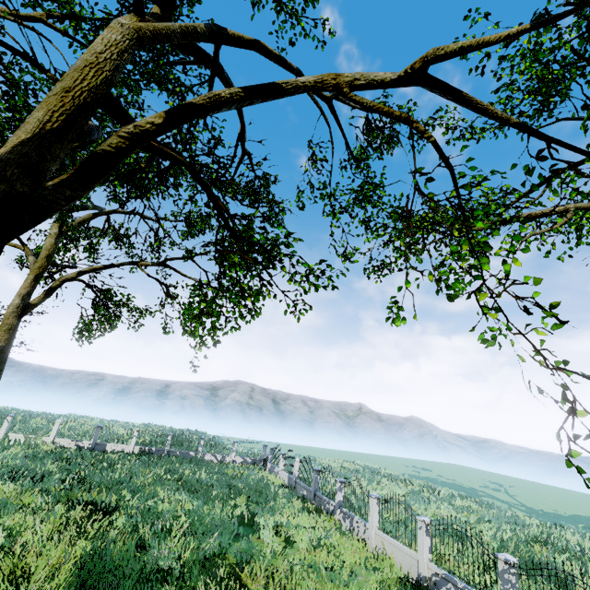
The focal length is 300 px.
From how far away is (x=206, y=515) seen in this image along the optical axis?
1390 centimetres

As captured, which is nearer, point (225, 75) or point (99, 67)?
point (99, 67)

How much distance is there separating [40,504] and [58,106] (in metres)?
16.4

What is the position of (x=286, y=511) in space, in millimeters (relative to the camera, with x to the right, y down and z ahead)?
(-493, 12172, 16609)

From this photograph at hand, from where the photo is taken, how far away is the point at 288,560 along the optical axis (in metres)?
11.7

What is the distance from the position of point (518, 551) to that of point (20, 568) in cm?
1999

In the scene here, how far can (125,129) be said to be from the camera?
17.8ft

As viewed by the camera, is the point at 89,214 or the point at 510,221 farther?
the point at 89,214

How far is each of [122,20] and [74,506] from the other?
17.6 metres

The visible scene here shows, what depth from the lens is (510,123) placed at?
5684 millimetres

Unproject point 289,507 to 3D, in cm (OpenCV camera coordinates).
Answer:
(-36, 1292, 1794)

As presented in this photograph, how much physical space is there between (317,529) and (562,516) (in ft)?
107

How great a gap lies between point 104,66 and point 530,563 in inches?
955

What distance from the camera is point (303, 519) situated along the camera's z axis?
1557 centimetres

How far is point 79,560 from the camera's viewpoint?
28.0ft

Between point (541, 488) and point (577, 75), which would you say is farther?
point (541, 488)

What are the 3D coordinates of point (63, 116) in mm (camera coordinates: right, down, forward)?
(-4142, -3186, 5270)

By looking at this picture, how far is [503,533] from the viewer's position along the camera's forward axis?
1853cm

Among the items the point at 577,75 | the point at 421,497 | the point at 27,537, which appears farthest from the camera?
the point at 421,497

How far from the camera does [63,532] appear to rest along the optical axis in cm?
1062

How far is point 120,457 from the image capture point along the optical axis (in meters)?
23.1

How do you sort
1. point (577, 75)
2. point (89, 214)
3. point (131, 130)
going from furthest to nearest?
point (89, 214) > point (577, 75) > point (131, 130)

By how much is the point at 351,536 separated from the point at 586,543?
18031mm
